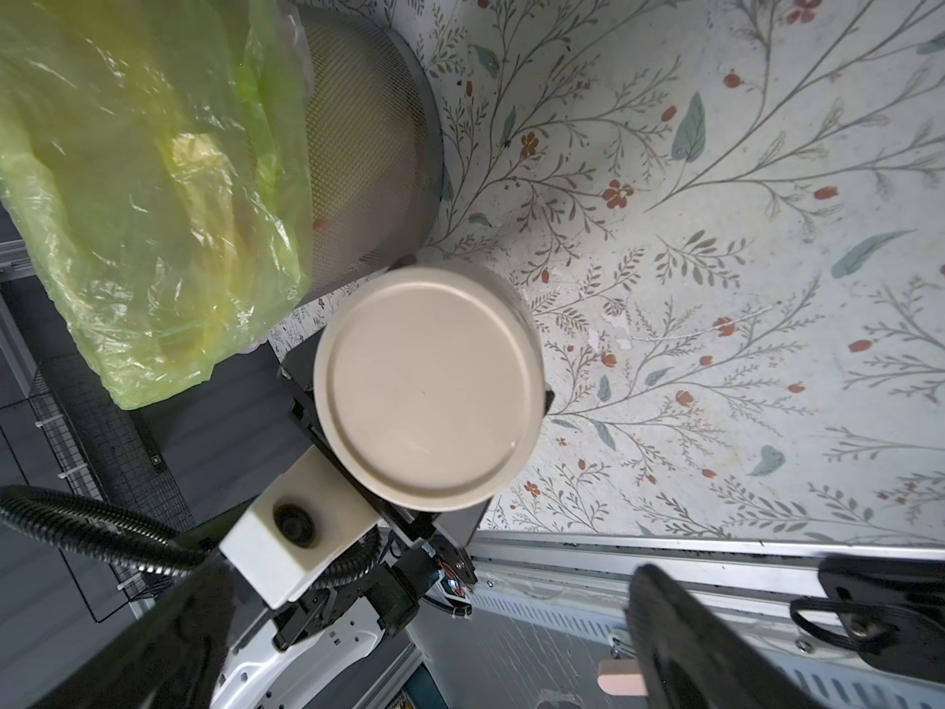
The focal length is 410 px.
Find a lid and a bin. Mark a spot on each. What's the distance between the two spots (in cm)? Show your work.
Lid: at (428, 388), depth ≈ 13.5 cm
Bin: at (373, 125), depth ≈ 31.2 cm
Difference in the image plane ≈ 18.0 cm
Depth difference = 31.2 - 13.5 = 17.7 cm
Straight-line distance = √(difference in the image plane² + depth difference²) = √(18.0² + 17.7²) = 25.2 cm
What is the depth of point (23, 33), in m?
0.157
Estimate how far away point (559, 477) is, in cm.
40.8
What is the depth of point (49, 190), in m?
0.167
